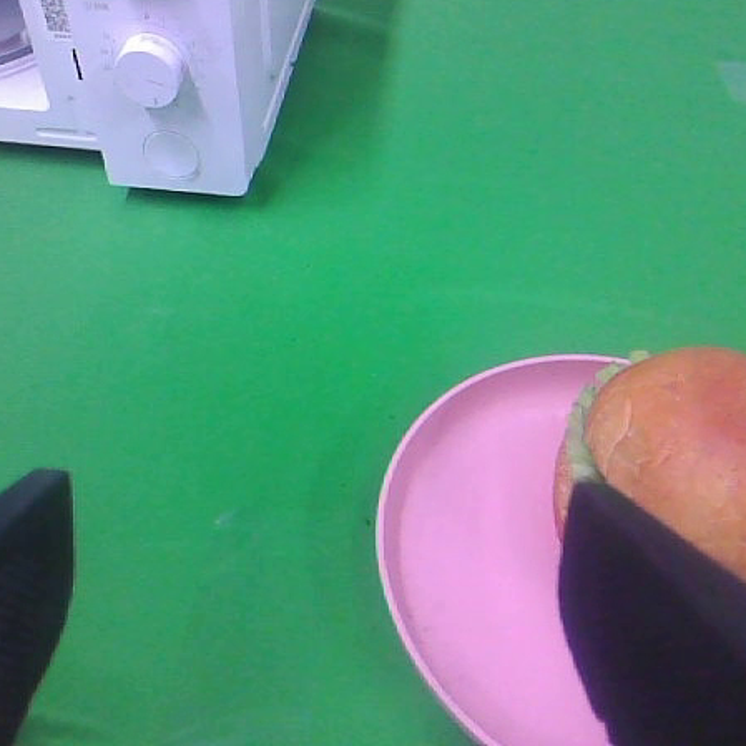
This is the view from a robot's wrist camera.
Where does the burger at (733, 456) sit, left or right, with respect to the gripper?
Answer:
Right.
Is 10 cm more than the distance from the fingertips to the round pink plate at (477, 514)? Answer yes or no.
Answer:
No.
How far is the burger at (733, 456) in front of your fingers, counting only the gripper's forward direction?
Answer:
15.0 cm.
